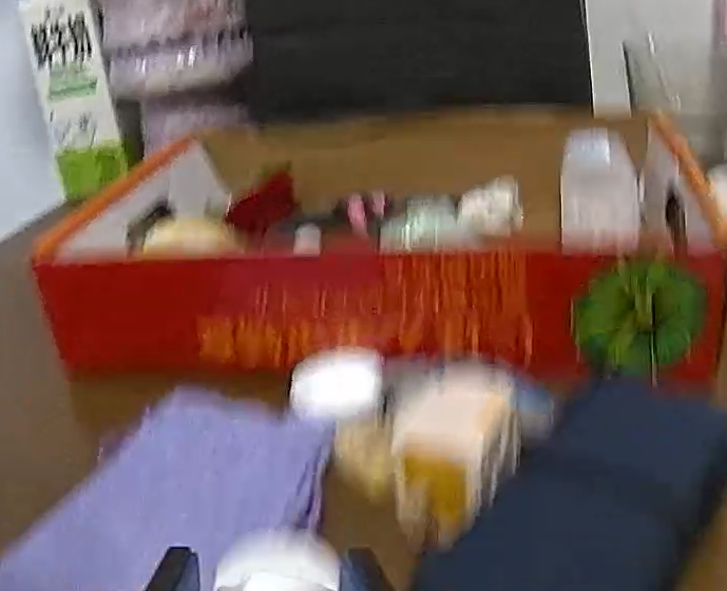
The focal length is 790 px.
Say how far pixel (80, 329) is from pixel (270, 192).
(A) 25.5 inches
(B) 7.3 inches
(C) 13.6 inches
(B) 7.3 inches
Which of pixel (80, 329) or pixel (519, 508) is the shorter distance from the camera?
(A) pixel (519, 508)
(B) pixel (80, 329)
(A) pixel (519, 508)
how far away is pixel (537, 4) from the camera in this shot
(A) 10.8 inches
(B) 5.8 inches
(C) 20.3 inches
(C) 20.3 inches
